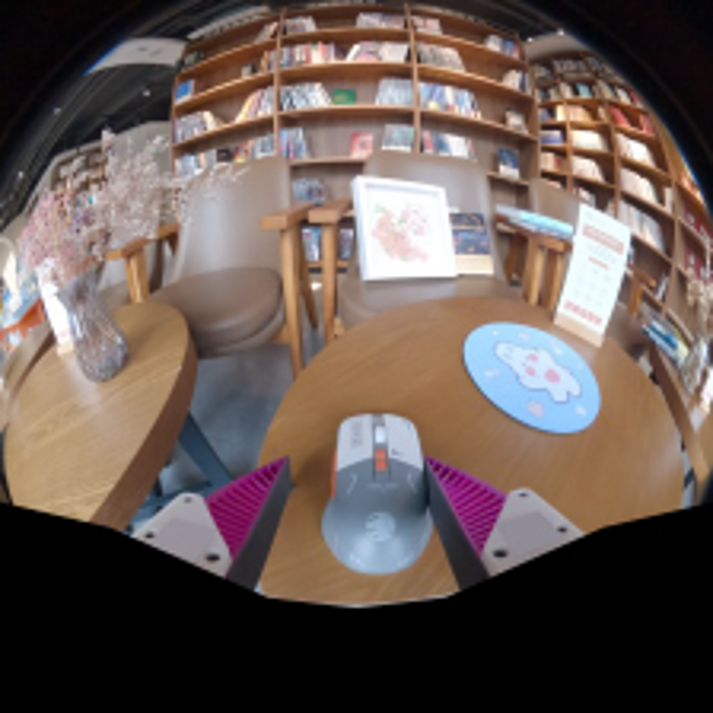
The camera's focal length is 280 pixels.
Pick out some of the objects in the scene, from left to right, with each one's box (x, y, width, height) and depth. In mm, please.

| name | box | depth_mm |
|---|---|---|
| brown leather chair | [150, 156, 168, 220] | 813 |
| book | [302, 226, 19, 35] | 1724 |
| brown leather chair | [337, 150, 185, 178] | 779 |
| book | [350, 131, 22, 28] | 1487 |
| white framed picture | [353, 175, 102, 105] | 703 |
| book | [382, 124, 32, 29] | 1293 |
| book | [449, 213, 44, 61] | 777 |
| round blue mouse pad | [465, 321, 137, 112] | 284 |
| book | [497, 146, 22, 32] | 1363 |

